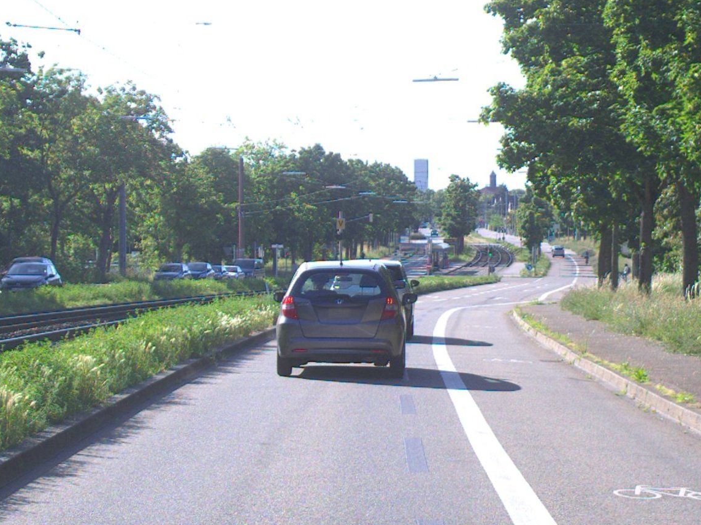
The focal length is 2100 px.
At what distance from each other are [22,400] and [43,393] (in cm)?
68

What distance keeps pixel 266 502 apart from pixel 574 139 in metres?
29.7

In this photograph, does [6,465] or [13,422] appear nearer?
[6,465]

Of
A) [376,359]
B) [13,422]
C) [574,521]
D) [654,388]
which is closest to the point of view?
[574,521]

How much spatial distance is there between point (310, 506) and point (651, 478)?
11.0 ft

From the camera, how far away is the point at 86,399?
17.8 meters

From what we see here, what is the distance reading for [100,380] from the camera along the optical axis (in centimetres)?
1936

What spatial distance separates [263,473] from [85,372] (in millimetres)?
4035

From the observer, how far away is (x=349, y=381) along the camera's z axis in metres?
25.9

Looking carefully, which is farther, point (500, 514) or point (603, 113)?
point (603, 113)

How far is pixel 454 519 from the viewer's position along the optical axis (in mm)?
12134

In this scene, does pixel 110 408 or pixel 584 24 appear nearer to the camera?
pixel 110 408

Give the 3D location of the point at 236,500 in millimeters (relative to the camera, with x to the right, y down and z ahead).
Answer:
(-703, 1463, 12958)

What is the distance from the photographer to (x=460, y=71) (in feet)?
238

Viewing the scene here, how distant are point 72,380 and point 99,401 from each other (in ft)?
3.29

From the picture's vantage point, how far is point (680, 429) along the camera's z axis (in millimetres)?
20026

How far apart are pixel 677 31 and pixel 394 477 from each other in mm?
17867

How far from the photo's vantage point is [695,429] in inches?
793

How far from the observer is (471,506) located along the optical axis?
1282 centimetres

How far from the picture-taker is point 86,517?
12.1m

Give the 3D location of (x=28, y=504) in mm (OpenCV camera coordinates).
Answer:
(-1959, 1463, 12789)

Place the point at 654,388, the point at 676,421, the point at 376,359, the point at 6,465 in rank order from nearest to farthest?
the point at 6,465 < the point at 676,421 < the point at 654,388 < the point at 376,359

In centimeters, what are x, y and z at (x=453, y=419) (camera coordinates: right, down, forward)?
(99, 150, 2026)
